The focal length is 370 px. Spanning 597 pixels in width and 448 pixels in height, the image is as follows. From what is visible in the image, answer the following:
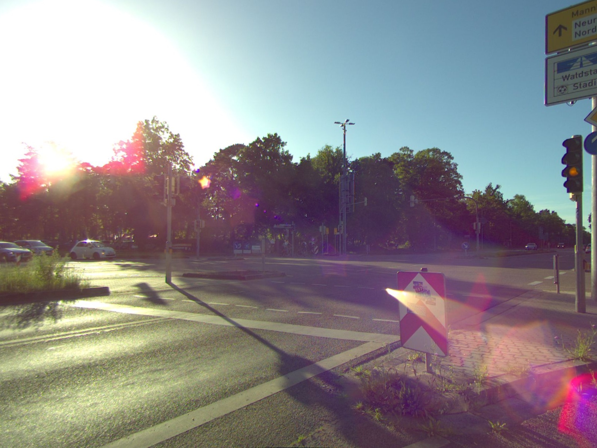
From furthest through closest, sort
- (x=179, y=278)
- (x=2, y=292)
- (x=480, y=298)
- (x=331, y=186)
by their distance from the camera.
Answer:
1. (x=331, y=186)
2. (x=179, y=278)
3. (x=480, y=298)
4. (x=2, y=292)

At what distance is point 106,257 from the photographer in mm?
26877

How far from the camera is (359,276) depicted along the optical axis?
12675mm

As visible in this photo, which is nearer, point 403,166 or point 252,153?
point 252,153

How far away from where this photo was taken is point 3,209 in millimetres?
73210

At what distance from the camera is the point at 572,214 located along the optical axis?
7.58 meters

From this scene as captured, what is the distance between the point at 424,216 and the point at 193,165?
44651 mm

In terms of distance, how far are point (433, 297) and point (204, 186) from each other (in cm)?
6858

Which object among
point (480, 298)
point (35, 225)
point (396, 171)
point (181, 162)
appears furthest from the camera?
point (35, 225)

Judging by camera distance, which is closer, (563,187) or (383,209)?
(563,187)

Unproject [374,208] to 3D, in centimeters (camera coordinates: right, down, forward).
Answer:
(1274, -254, 6169)

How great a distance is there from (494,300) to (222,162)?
209 feet

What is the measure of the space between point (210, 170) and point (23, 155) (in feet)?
138

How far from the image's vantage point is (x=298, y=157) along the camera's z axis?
55820 mm

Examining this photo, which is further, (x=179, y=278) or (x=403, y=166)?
(x=403, y=166)

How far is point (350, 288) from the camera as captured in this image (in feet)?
32.8

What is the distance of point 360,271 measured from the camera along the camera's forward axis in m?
15.0

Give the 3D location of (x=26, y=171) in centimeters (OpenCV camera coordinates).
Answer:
(-5428, -1011, 7313)

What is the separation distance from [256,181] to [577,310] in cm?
5238

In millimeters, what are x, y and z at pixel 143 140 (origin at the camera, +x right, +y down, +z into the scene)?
(-19417, -10007, 46134)

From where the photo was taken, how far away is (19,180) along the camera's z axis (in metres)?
70.5

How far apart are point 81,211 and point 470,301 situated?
7329 centimetres

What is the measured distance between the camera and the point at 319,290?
9.46 metres
